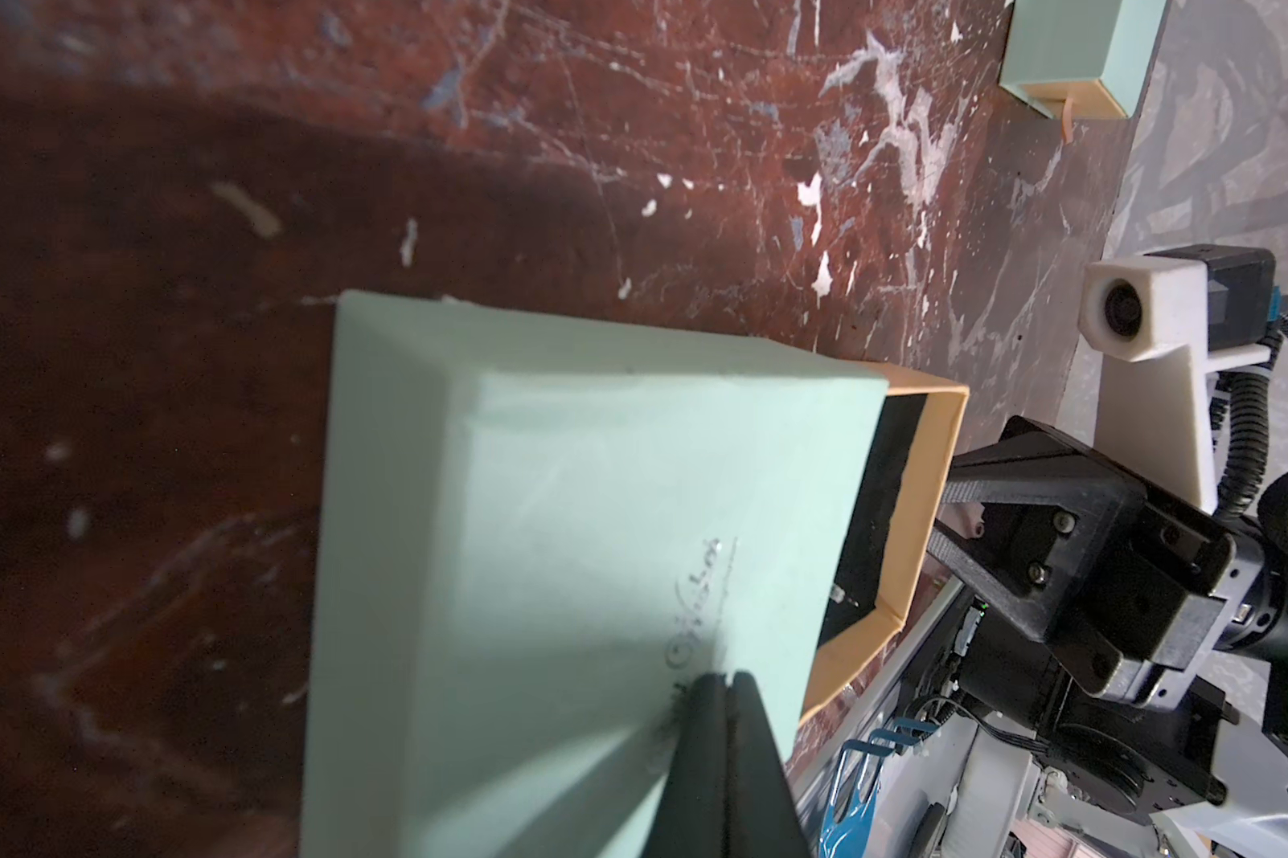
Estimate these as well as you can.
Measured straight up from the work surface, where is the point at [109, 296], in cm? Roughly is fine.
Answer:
About 0 cm.
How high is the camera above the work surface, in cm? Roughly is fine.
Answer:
About 8 cm.
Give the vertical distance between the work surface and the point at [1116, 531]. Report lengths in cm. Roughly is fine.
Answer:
About 8 cm.
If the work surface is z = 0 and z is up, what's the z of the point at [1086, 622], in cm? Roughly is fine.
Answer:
About 8 cm.
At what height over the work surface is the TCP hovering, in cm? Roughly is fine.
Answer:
About 4 cm.
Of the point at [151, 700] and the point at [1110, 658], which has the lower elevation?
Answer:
The point at [151, 700].
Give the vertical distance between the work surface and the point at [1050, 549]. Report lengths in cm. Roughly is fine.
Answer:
About 6 cm.
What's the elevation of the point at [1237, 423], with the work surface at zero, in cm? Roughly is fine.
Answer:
About 10 cm.
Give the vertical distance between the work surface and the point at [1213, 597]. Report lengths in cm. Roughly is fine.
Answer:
About 11 cm.
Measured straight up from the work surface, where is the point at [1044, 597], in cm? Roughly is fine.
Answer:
About 7 cm.
